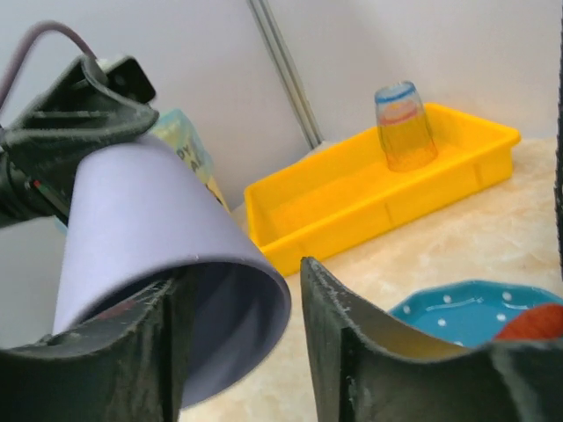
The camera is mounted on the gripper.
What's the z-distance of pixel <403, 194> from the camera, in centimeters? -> 49.6
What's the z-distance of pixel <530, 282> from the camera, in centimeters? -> 37.4
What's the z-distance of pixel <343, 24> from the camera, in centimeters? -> 72.9
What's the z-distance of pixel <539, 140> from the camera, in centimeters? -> 57.1
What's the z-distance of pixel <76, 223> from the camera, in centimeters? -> 14.4
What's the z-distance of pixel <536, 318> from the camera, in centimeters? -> 30.3
